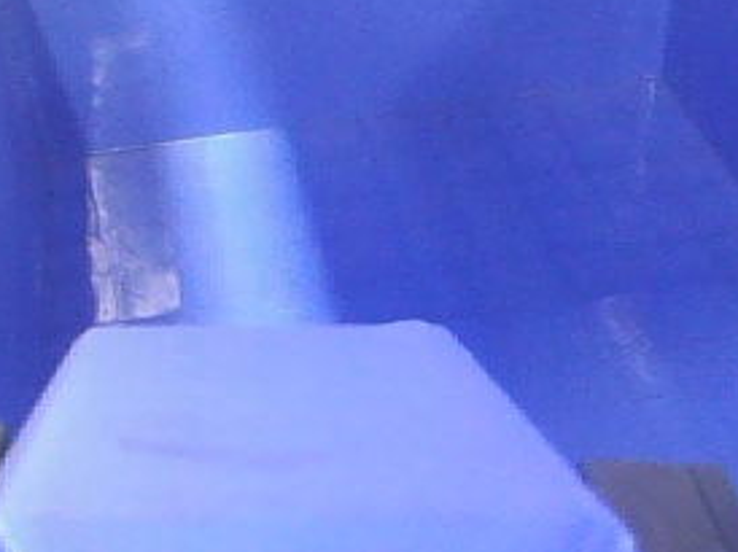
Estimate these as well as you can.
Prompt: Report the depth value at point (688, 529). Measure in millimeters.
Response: 104 millimeters

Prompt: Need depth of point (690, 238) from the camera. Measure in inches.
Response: 22.7 inches

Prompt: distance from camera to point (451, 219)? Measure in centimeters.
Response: 59.2 centimeters

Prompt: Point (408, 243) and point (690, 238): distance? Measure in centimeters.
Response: 11.8 centimeters

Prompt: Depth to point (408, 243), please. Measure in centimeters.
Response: 58.1 centimeters

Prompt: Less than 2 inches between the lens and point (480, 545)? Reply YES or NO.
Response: NO

